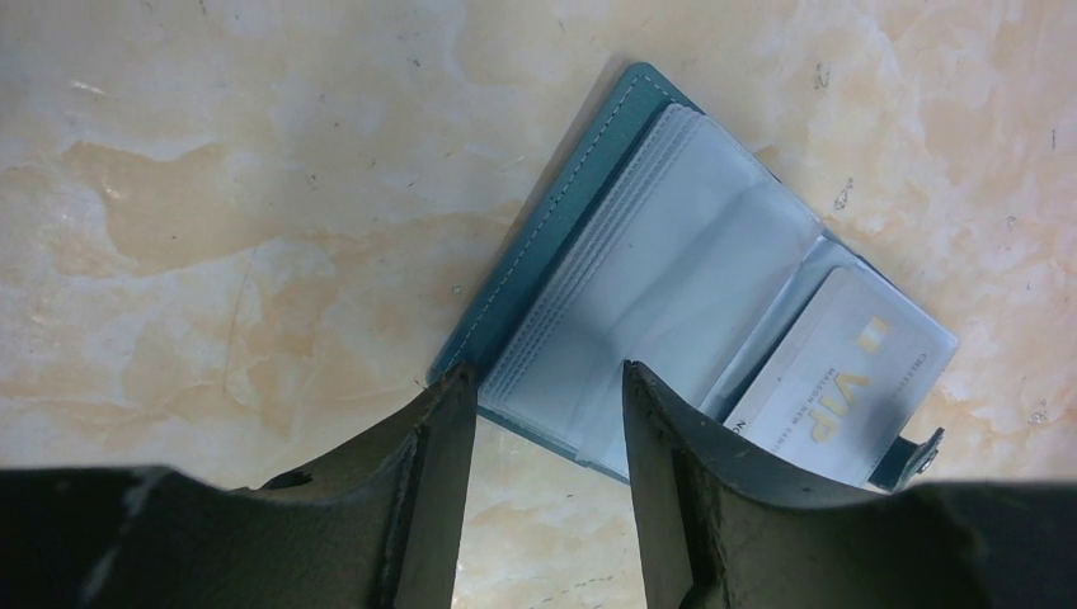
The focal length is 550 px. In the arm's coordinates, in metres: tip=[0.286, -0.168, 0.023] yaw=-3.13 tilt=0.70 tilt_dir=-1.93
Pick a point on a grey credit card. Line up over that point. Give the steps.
Grey credit card: at (854, 367)
Where the gripper would land: (539, 366)
Offset right in the image ≈ 0.104 m
Offset up in the image ≈ -0.007 m
Image right, in the arm's axes = (cos(yaw), sin(yaw)) = (cos(-3.13), sin(-3.13)) = (-1.000, -0.012)
Image up, in the arm's axes = (-sin(yaw), cos(yaw)) = (0.012, -1.000)
Move = offset right · image right + offset up · image up = 0.104 · (-1.000, -0.012) + (-0.007) · (0.012, -1.000) = (-0.104, 0.006) m
Target = tip + move = (0.286, -0.168) + (-0.104, 0.006) = (0.182, -0.162) m
Distance to move = √((-0.104)² + 0.006²) = 0.104 m
Lined up to begin with (within 0.02 m)? 0.104 ≥ 0.02, so no
